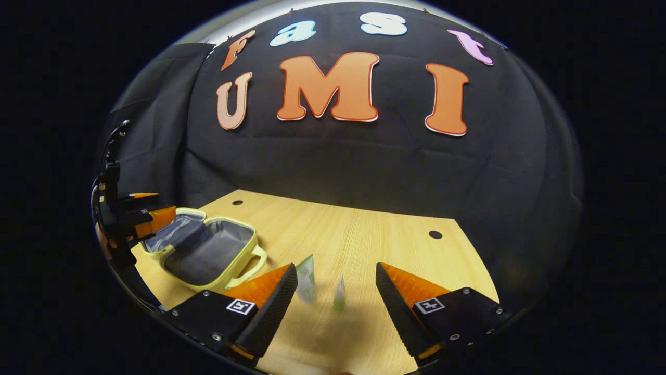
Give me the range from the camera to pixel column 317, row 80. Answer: The camera is 435 mm from pixel column 317, row 80.
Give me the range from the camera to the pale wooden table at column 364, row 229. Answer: The camera is 527 mm from the pale wooden table at column 364, row 229.
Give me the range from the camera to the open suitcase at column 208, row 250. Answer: The camera is 346 mm from the open suitcase at column 208, row 250.
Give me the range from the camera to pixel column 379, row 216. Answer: The camera is 601 mm from pixel column 379, row 216.
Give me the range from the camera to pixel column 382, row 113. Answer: The camera is 443 mm from pixel column 382, row 113.
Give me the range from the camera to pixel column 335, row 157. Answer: The camera is 559 mm from pixel column 335, row 157.
